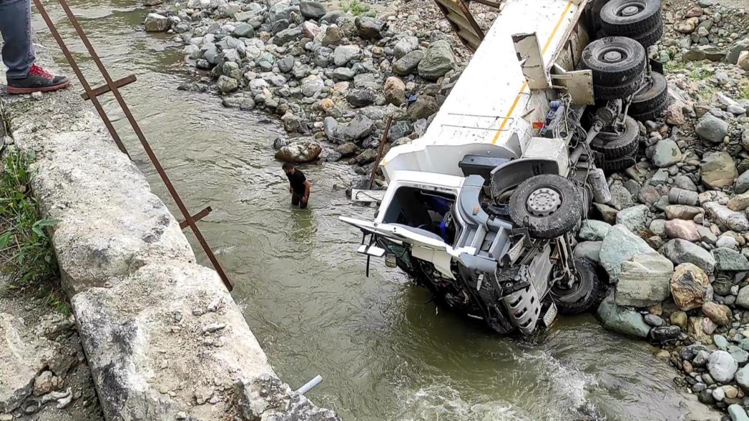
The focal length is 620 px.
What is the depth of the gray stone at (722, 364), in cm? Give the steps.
Opposite edges: (722, 350), (722, 383)
Real size ≈ 30.6 cm
Size in the image = 383 - 350 = 33 px
Depth = focal length * real size / size in the image = 620 * 30.6 / 33 = 574.9 cm
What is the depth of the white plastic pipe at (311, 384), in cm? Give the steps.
Opposite edges: (298, 393), (322, 376)
Real size ≈ 15.8 cm
Size in the image = sqrt((322 - 298)^2 + (393 - 376)^2) = 29 px
Depth = focal length * real size / size in the image = 620 * 15.8 / 29 = 337.8 cm
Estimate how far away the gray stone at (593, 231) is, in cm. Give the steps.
Opposite edges: (579, 230), (609, 230)
Real size ≈ 34.6 cm
Size in the image = 609 - 579 = 30 px
Depth = focal length * real size / size in the image = 620 * 34.6 / 30 = 715.1 cm
